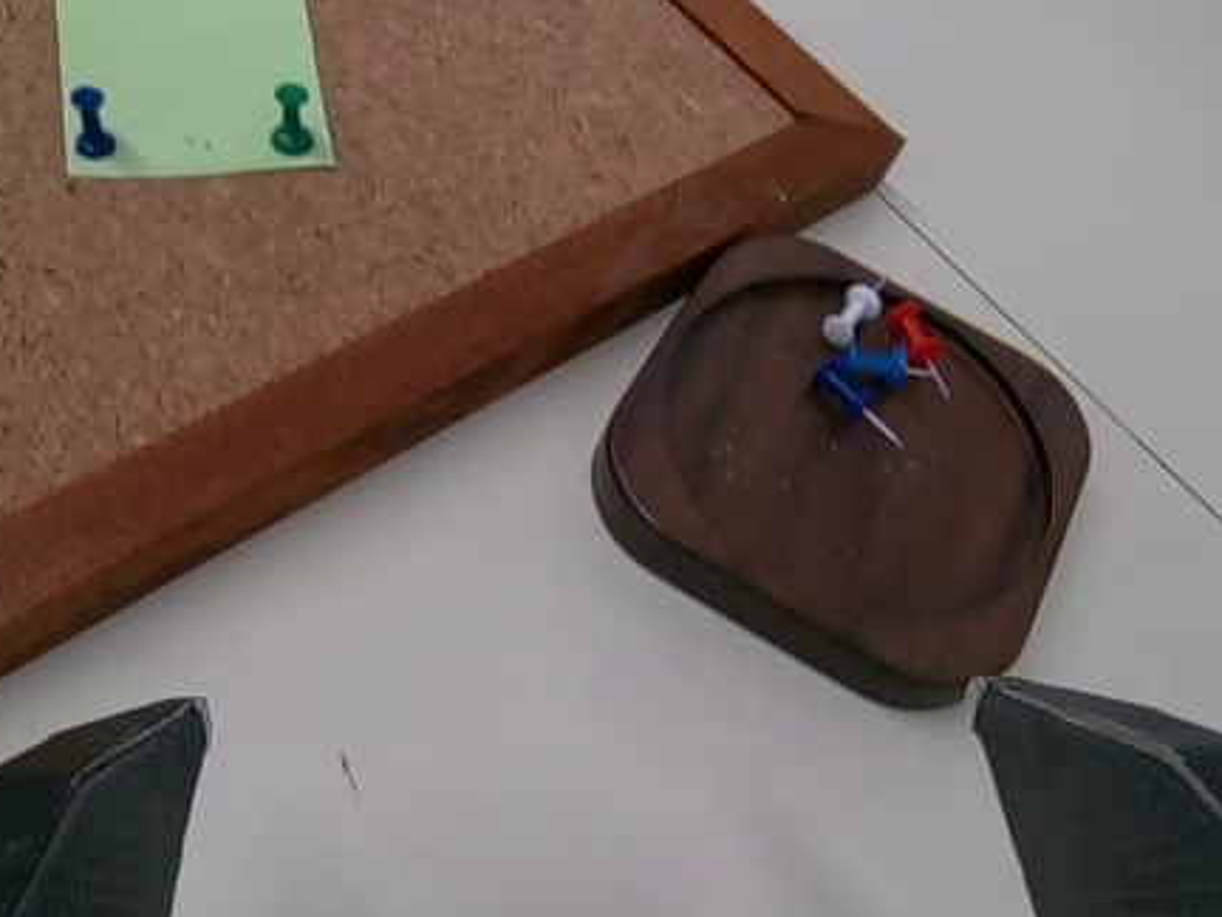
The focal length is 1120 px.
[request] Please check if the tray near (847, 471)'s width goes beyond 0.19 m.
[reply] No.
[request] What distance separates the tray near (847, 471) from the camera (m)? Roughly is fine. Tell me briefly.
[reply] About 0.21 m from the camera.
